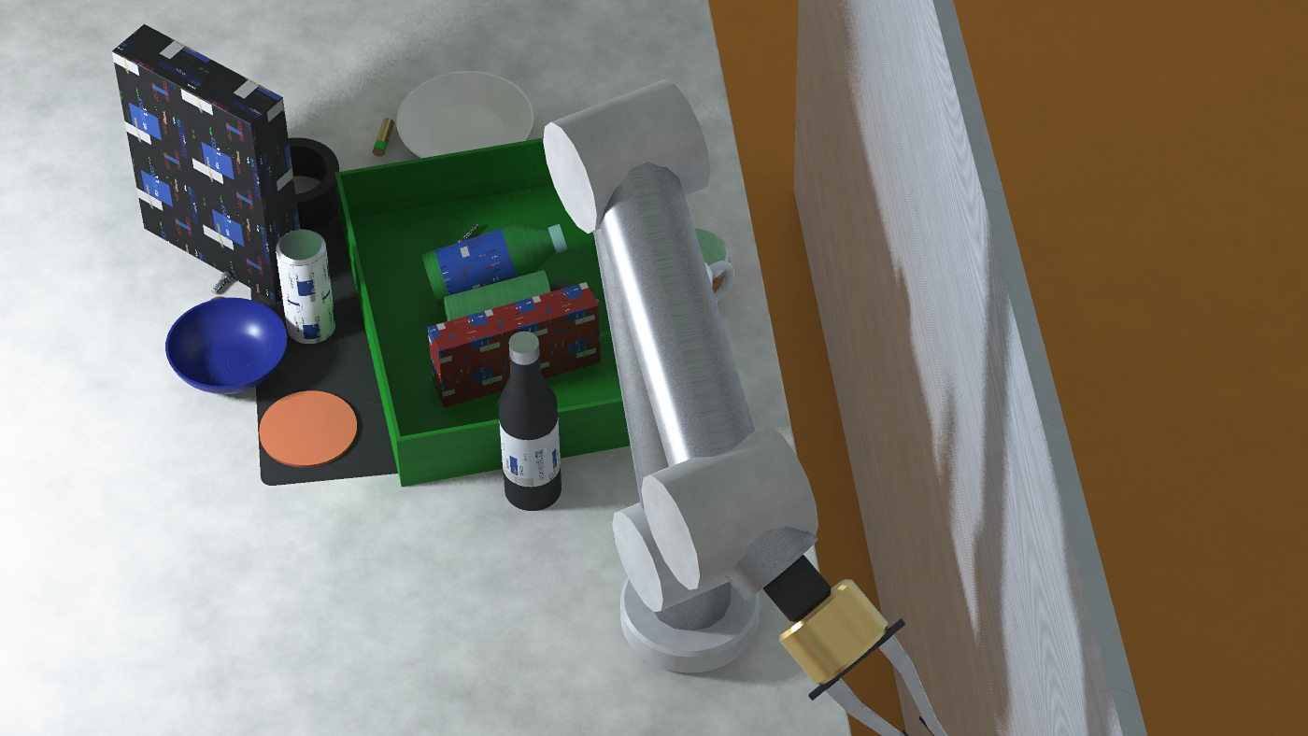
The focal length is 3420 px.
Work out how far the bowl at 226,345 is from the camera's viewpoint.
About 372cm

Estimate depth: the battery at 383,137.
About 391cm

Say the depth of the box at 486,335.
About 360cm

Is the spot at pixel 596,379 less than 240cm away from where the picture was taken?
No

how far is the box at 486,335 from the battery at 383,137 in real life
About 41cm

